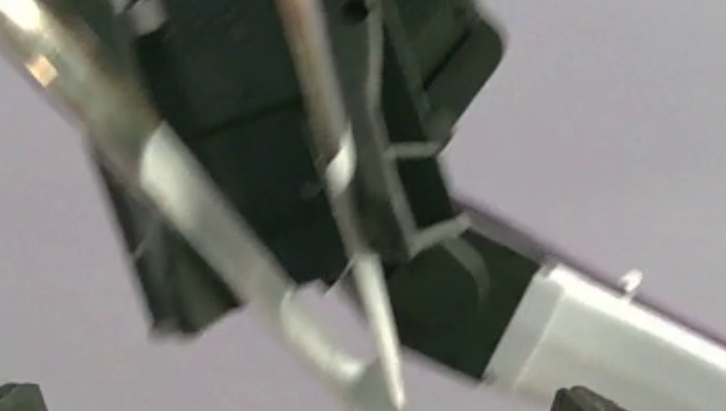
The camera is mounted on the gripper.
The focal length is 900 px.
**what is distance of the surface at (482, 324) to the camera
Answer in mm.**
Depth: 350 mm.

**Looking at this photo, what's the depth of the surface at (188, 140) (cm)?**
Approximately 25.6 cm.

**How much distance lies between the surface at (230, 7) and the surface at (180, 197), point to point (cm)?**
About 8.5 cm.

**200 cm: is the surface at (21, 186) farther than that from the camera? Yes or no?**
No

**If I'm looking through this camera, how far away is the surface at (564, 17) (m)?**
0.805 m from the camera.

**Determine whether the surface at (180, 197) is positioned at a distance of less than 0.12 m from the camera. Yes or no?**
No

